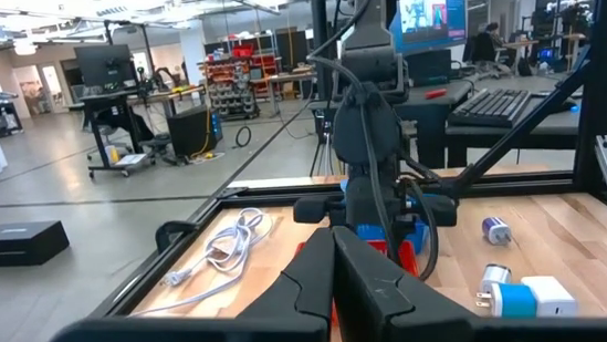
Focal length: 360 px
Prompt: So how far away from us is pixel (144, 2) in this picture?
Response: About 499.9 cm from the camera.

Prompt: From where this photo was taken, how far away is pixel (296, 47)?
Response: It's roughly 527.4 cm from the lens.

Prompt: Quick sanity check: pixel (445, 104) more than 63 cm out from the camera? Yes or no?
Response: yes

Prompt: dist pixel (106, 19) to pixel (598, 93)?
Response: They're about 572.4 cm apart.

